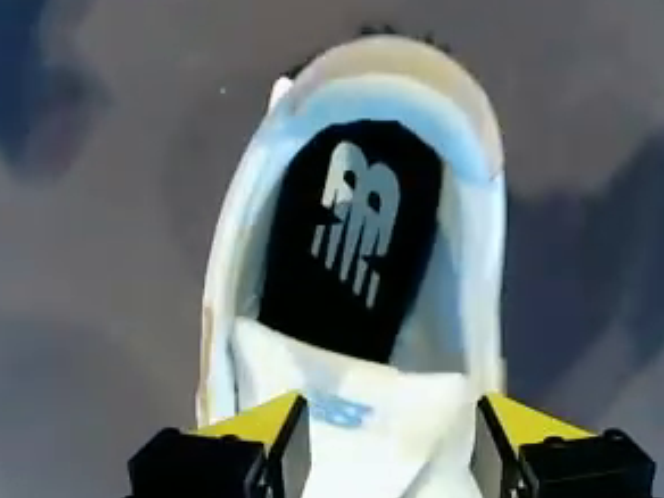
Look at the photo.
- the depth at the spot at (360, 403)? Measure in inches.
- 5.3 in
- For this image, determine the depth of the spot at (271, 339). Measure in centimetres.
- 13.2 cm
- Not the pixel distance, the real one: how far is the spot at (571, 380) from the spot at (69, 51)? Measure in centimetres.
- 32.2 cm
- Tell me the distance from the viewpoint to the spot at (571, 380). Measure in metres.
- 0.236 m
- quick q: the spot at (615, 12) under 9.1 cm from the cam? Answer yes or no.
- no
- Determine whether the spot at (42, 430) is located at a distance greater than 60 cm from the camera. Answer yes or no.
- no
